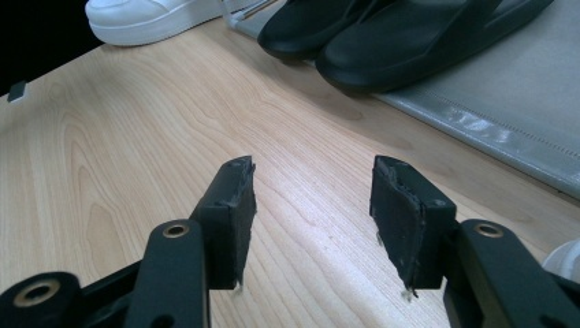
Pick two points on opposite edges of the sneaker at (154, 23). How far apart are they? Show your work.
True span ~ 16.0 cm
Edges: (89, 23), (203, 23)
Span in pixels = 203 - 89 = 114 px
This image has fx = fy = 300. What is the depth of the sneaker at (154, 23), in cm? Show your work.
Depth = focal length * true span / span in pixels = 300 * 16.0 / 114 = 42.1 cm
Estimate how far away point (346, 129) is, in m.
0.248
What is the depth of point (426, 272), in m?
0.076
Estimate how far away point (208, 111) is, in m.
0.303
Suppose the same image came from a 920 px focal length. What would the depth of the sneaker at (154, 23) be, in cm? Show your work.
Depth = focal length * true span / span in pixels = 920 * 16.0 / 114 = 129.1 cm
